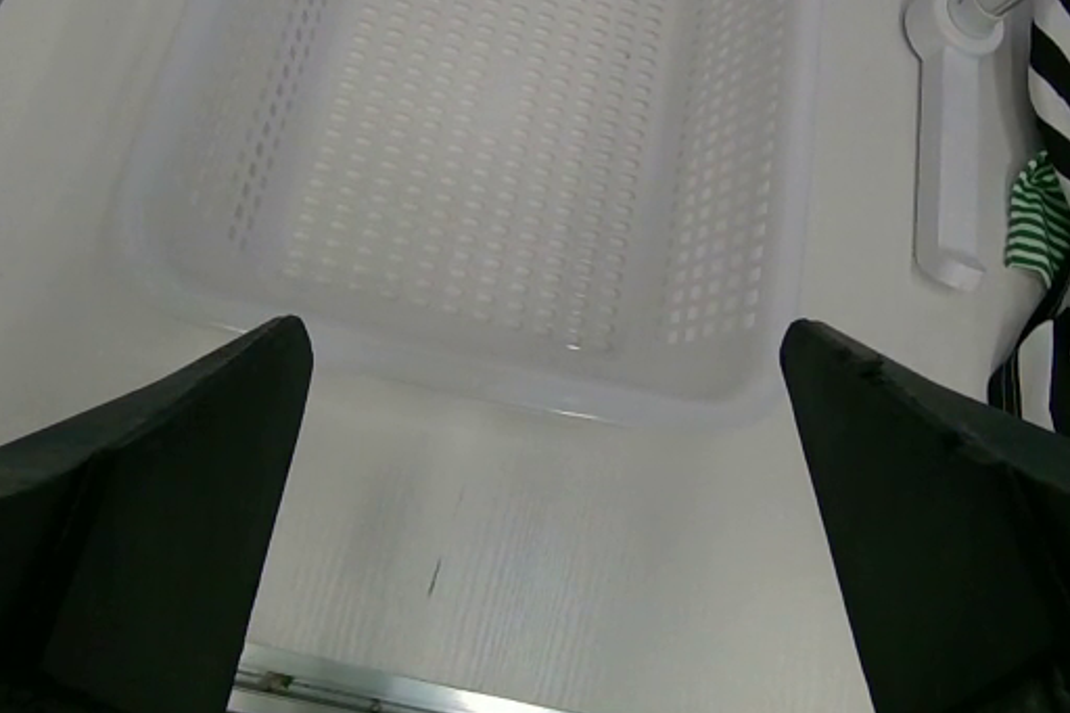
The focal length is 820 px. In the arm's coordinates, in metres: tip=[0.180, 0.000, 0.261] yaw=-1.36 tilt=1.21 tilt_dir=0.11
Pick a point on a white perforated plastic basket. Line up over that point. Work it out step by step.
White perforated plastic basket: at (770, 147)
Going straight down, the gripper lands at: (422, 450)
Offset right in the picture ≈ 0.141 m
Offset up in the picture ≈ 0.131 m
Picture right, in the arm's axes = (cos(yaw), sin(yaw)) = (cos(-1.36), sin(-1.36)) = (0.209, -0.978)
Picture up, in the arm's axes = (-sin(yaw), cos(yaw)) = (0.978, 0.209)
Move = offset right × picture right + offset up × picture up = 0.141 × (0.209, -0.978) + 0.131 × (0.978, 0.209) = (0.158, -0.111) m
Target = tip + move = (0.180, 0.000) + (0.158, -0.111) = (0.338, -0.111) m
Distance to move = √(0.158² + (-0.111)²) = 0.193 m
Already lined up (within 0.02 m)? 0.193 ≥ 0.02, so no
